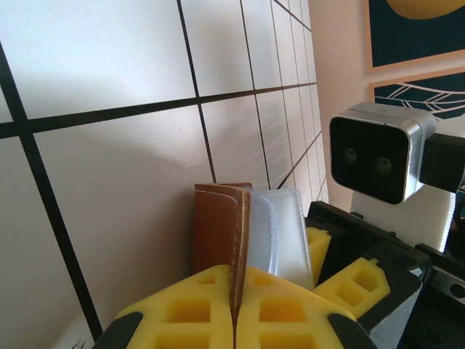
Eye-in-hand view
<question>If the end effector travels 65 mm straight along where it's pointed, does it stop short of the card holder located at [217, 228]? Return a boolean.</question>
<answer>false</answer>
